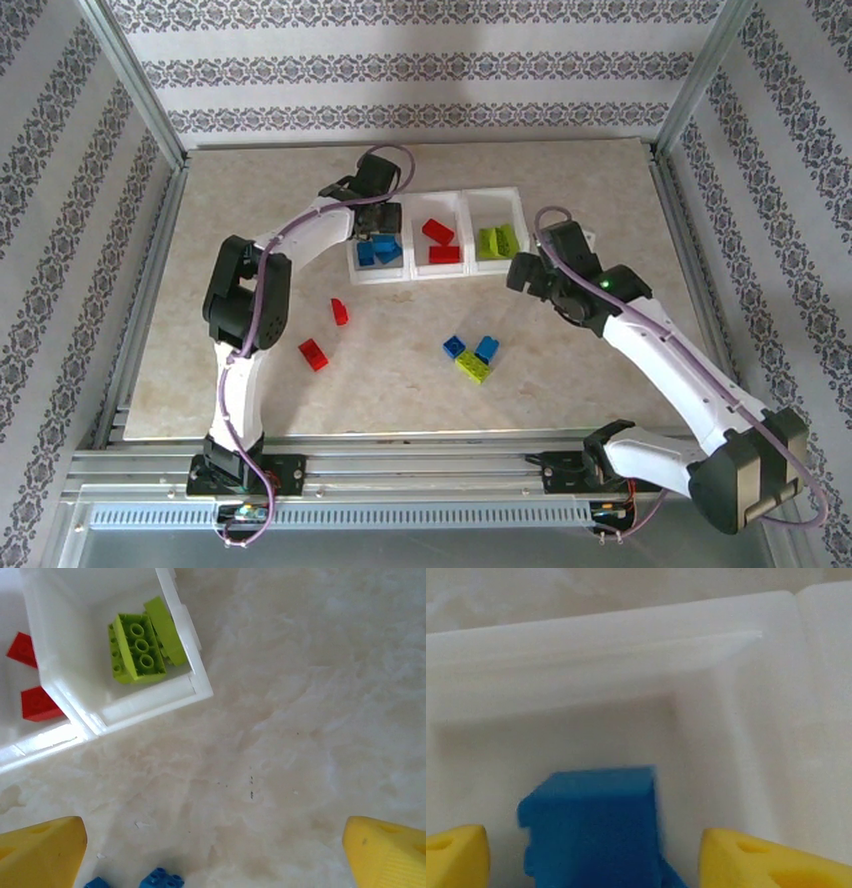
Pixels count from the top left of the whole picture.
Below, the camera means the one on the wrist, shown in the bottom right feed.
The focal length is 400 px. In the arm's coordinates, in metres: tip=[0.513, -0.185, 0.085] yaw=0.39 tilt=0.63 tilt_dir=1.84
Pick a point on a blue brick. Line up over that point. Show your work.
Blue brick: at (592, 830)
Spot straight below the gripper: (587, 833)
Error right in the image ≈ 0.001 m
Error up in the image ≈ 0.001 m
Image right, in the arm's axes = (cos(yaw), sin(yaw)) = (cos(0.39), sin(0.39)) = (0.925, 0.380)
Image up, in the arm's axes = (-sin(yaw), cos(yaw)) = (-0.380, 0.925)
Move = error right × image right + error up × image up = 0.001 × (0.925, 0.380) + 0.001 × (-0.380, 0.925) = (0.001, 0.001) m
New position = tip + move = (0.513, -0.185) + (0.001, 0.001) = (0.514, -0.184) m
Length of the move = √(0.001² + 0.001²) = 0.001 m
Lined up already (within 0.02 m)? 0.001 < 0.02, so yes
